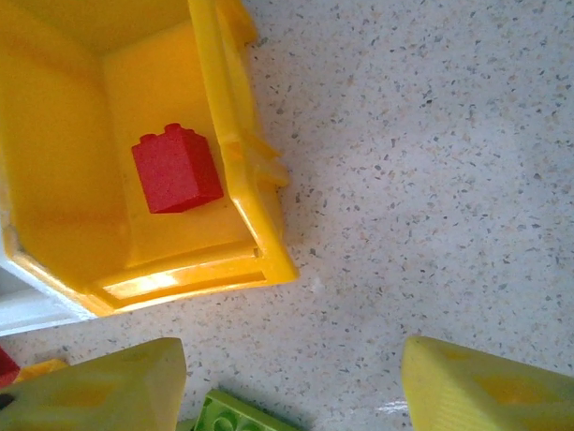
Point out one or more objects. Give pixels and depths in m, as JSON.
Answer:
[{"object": "yellow bin", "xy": [62, 160], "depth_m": 0.195}, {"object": "red brick", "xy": [175, 169], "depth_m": 0.192}, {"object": "green brick", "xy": [240, 423], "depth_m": 0.208}]

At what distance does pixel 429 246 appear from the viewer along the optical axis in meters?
0.193

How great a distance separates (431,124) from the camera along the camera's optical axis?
0.195m

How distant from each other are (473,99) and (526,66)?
0.029m

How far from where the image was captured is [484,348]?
185 mm

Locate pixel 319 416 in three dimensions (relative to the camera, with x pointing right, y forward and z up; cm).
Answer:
(1.9, 20.6, -11.4)

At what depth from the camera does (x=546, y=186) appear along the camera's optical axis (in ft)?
0.590

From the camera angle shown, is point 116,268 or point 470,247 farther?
point 116,268

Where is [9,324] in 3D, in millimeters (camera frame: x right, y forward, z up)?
(-169, 220, -67)

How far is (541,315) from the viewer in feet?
0.587

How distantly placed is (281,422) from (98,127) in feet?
0.681

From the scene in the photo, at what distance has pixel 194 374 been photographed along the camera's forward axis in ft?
0.744

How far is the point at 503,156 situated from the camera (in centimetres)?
18.5

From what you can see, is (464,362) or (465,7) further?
(465,7)

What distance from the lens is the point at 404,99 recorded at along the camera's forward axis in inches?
7.81

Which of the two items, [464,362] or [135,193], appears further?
[135,193]

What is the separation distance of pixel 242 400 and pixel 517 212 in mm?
185

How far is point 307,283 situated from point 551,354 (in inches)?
4.96
